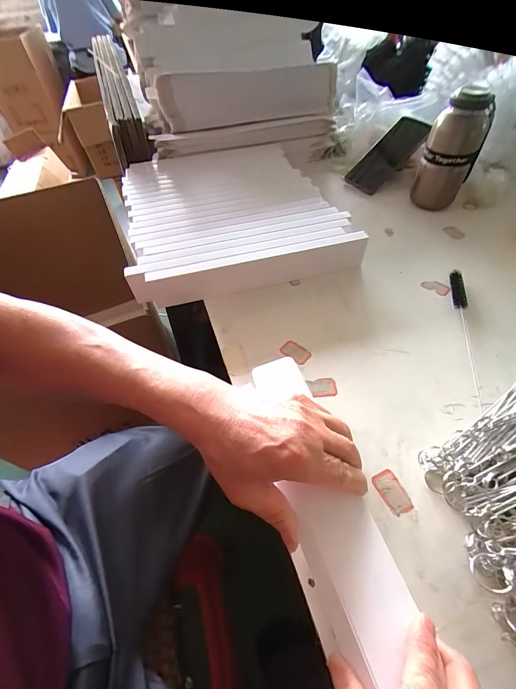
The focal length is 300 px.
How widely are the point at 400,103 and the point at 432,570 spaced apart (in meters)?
0.728

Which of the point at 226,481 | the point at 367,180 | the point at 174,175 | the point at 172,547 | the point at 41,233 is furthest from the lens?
the point at 41,233

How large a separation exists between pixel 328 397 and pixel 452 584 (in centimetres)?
17.8

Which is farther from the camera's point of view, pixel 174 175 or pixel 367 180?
pixel 174 175

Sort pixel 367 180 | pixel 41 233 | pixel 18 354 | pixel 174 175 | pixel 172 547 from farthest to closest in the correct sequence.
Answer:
pixel 41 233
pixel 174 175
pixel 367 180
pixel 172 547
pixel 18 354

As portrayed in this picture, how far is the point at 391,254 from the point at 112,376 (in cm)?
42.3

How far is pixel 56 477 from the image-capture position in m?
0.383

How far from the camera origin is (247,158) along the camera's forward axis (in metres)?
0.625

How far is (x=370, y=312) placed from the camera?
405mm

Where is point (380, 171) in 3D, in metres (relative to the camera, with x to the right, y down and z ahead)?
(0.229, -0.323, 0.569)

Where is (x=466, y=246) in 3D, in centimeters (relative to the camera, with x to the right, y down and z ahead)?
(32.2, -15.1, 47.0)

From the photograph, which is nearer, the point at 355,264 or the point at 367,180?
the point at 355,264

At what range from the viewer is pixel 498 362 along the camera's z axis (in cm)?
34.7

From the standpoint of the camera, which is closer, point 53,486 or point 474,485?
point 474,485

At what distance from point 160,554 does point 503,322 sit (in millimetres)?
534

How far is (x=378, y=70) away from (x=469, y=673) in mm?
1079

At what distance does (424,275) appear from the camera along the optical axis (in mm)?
438

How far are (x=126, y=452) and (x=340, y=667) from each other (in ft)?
1.098

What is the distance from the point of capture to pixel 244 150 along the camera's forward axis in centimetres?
61.5

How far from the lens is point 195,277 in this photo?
41.1cm

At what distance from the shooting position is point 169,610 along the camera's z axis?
401mm

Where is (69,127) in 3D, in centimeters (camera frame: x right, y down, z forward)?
(-103.0, -118.7, 166.7)

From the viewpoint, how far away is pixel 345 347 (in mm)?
379
